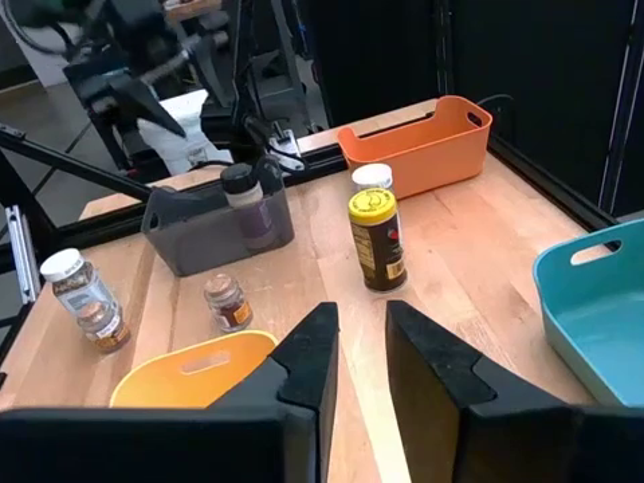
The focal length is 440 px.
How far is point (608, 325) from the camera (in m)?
0.381
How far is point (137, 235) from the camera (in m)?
0.722
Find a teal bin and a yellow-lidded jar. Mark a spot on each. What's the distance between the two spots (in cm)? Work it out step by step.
Teal bin: pixel (643, 306), depth ≈ 38.4 cm
Yellow-lidded jar: pixel (374, 201), depth ≈ 43.4 cm
Difference in the image plane ≈ 25.4 cm
Depth difference = 43.4 - 38.4 = 5.0 cm
Total distance = sqrt(difference in the image plane^2 + depth difference^2) = sqrt(25.4^2 + 5.0^2) = 25.9 cm
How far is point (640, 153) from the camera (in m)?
1.483
